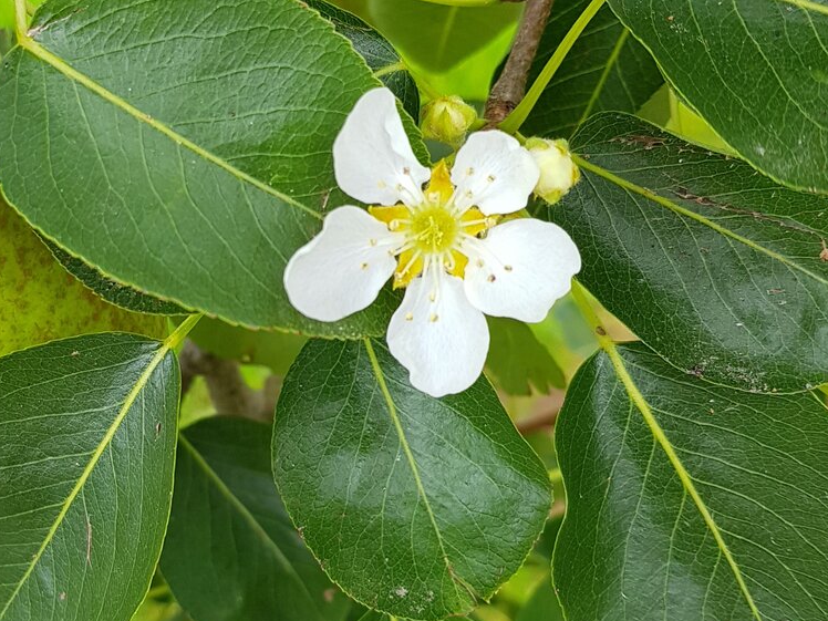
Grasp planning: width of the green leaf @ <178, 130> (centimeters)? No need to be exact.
4 cm wide.
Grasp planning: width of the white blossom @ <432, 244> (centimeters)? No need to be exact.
3 cm wide.
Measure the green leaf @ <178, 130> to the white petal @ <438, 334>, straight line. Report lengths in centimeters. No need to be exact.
~4 cm
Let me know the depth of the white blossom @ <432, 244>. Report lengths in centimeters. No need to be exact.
Maybe 22 cm.
